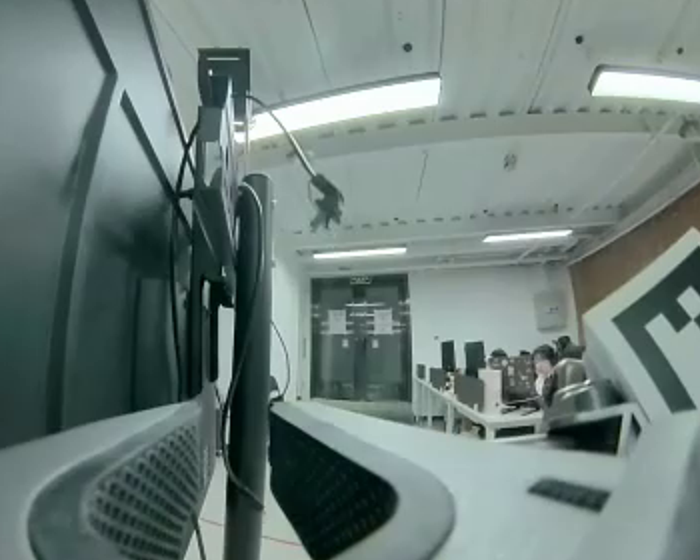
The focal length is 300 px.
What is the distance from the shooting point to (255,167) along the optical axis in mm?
2290

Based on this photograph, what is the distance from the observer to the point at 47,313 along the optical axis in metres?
0.10

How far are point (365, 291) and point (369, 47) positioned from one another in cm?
373.6

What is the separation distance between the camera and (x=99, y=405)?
0.481 ft

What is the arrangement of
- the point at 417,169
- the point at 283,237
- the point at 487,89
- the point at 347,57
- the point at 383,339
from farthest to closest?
the point at 383,339 → the point at 283,237 → the point at 417,169 → the point at 487,89 → the point at 347,57

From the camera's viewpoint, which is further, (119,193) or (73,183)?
(119,193)

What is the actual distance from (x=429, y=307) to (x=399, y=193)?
2243mm

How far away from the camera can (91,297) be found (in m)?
0.14

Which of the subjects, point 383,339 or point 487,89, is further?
point 383,339

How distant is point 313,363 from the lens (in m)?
4.76

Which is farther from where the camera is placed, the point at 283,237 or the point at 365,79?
the point at 283,237

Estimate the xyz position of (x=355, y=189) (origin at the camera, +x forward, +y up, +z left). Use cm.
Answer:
(319.3, 95.3, -8.0)

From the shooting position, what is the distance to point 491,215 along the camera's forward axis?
411.3cm

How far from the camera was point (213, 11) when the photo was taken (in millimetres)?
1100

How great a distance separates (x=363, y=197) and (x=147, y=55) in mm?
3263

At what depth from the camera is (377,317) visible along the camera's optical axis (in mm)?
4898

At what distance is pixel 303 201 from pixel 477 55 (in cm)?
219.9

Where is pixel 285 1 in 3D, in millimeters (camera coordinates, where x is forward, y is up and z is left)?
(1165, 1403, 206)

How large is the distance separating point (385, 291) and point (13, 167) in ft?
16.27

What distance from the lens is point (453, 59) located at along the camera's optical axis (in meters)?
1.69

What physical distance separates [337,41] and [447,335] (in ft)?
14.40

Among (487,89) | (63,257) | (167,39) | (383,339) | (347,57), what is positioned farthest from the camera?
(383,339)

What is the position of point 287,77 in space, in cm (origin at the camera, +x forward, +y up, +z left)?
(165.1, 127.8, 31.4)
